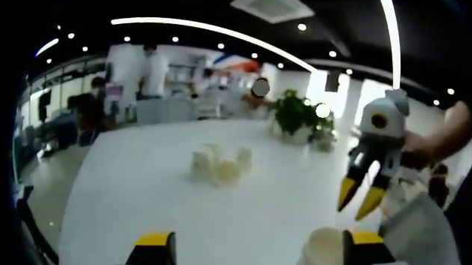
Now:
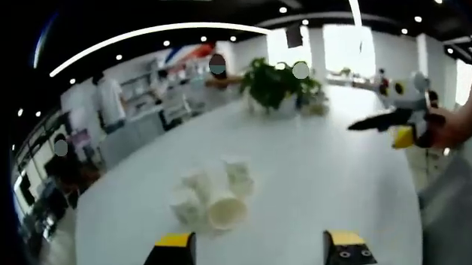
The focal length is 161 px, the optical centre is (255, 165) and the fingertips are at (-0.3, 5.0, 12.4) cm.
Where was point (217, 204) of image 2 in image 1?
[224, 163]
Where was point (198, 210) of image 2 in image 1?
[210, 163]
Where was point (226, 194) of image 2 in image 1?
[233, 161]
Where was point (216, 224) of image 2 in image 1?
[218, 180]
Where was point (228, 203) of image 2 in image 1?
[232, 166]
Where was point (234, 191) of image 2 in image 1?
[237, 163]
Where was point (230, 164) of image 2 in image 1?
[241, 147]
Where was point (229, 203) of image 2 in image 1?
[233, 166]
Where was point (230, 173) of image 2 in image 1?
[239, 155]
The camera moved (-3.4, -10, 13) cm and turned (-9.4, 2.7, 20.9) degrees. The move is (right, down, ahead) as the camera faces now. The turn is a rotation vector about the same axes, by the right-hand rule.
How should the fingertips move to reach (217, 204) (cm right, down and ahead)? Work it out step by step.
Match in image 1: (224, 163)
Lens distortion: small
Corrected for the turn = (224, 163) rotated by (9.4, -2.7, -20.9) degrees = (212, 150)
Parallax in y = 150 - 204 = -54 px
Pixels from centre = 150 - 165 = -15 px
Depth = (focal length * move down - pixels from centre * move ahead) / parallax = (161 * (-10) - (-15) * 13) / (-54) = (-1610 - (-195)) / (-54) = -1415 / (-54) = 26.2 cm
Right of the camera ≈ -6.6 cm
Down from the camera ≈ 6.7 cm
Offset = (right, down, depth) - fingertips = (-6.6, 6.7, 26.2) - (-0.3, 5.0, 12.4) = (-6.3, 1.7, 13.8) cm
Would the fingertips close on that exact spot? no
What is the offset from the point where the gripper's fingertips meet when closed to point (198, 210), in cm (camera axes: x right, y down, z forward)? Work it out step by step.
Match in image 1: (210, 163)
Lens distortion: small
Corrected for the turn = (210, 163) rotated by (9.4, -2.7, -20.9) degrees = (199, 155)
Parallax in y = 155 - 210 = -55 px
Pixels from centre = 155 - 165 = -10 px
Depth = (focal length * move down - pixels from centre * move ahead) / parallax = (161 * (-10) - (-10) * 13) / (-55) = (-1610 - (-130)) / (-55) = -1480 / (-55) = 26.9 cm
Right of the camera ≈ -10.3 cm
Down from the camera ≈ 8.2 cm
Offset = (right, down, depth) - fingertips = (-10.3, 8.2, 26.9) - (-0.3, 5.0, 12.4) = (-10.0, 3.2, 14.5) cm
Would the fingertips close on that exact spot? no
